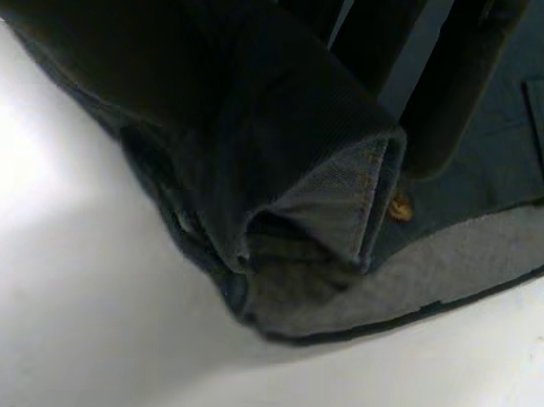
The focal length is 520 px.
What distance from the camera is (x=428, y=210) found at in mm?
250

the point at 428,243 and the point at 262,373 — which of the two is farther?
the point at 428,243

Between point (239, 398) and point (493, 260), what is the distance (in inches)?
5.53

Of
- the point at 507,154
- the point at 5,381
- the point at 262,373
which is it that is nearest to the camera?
the point at 5,381

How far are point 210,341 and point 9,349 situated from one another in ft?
0.21

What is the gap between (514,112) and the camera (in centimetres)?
30.3

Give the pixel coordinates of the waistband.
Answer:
[307,183]

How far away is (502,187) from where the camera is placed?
0.27m

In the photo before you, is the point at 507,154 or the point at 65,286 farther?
the point at 507,154

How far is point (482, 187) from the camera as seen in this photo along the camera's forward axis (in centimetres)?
26.8

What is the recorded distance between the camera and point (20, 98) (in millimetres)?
200

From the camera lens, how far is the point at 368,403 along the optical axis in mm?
202

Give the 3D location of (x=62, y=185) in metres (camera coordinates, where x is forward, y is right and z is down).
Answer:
(0.192, -0.078, -0.007)

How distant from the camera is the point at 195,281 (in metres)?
0.20

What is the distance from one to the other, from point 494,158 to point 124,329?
0.689ft

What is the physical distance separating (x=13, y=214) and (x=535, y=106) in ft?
0.94

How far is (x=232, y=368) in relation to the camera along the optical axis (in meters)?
0.19

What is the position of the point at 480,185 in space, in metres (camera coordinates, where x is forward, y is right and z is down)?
(0.269, 0.107, -0.010)
